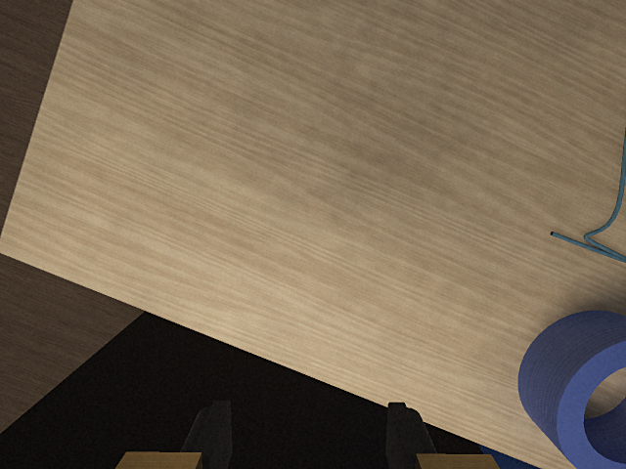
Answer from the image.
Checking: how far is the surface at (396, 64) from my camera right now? 26.1 cm
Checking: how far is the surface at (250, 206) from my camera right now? 27.6 cm
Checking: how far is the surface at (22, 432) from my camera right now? 43.4 cm
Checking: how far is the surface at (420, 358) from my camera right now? 29.7 cm
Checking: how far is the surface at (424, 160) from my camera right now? 27.2 cm
